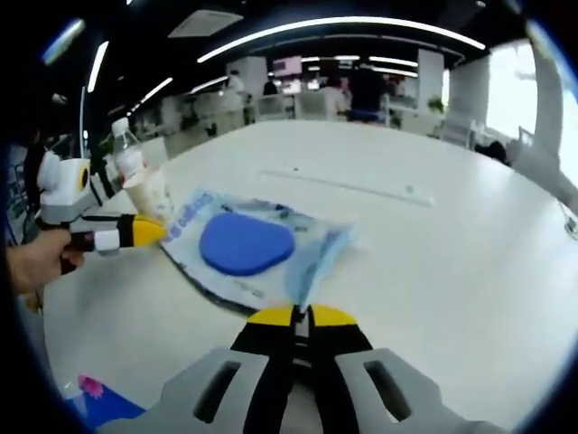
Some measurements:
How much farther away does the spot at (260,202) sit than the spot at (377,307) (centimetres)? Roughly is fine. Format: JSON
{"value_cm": 11}
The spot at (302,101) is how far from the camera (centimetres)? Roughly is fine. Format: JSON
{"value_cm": 228}
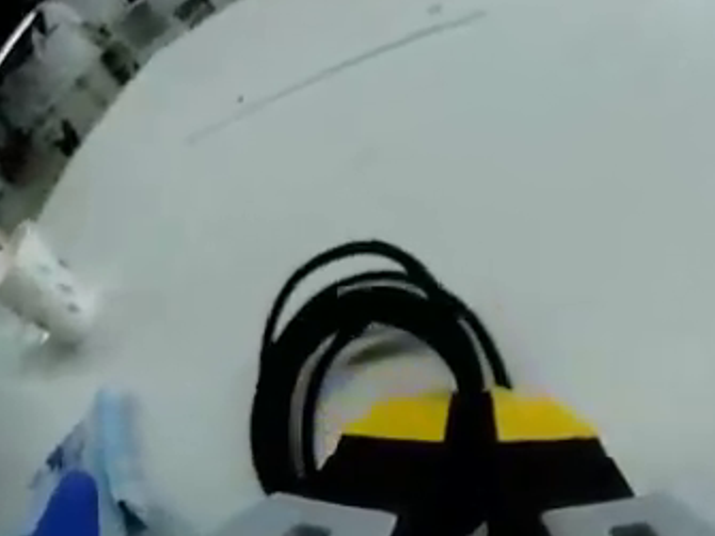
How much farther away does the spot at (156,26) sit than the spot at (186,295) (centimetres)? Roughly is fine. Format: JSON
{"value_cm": 223}
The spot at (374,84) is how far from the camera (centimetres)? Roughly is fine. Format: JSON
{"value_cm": 30}
